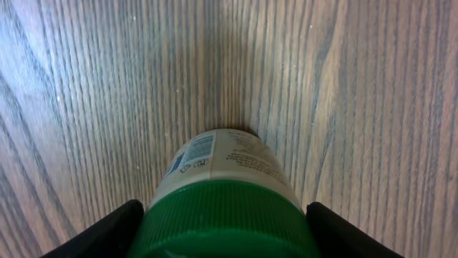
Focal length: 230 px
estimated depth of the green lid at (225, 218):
63 mm.
